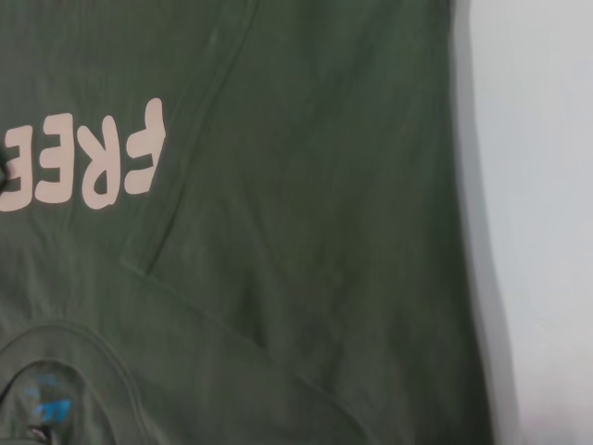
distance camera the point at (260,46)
26.8 cm
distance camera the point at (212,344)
26.6 cm
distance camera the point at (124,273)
30.3 cm
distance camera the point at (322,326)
23.5 cm
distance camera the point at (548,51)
20.1 cm
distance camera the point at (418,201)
21.9 cm
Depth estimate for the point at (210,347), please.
26.6 cm
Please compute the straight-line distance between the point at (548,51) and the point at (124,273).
22.7 cm
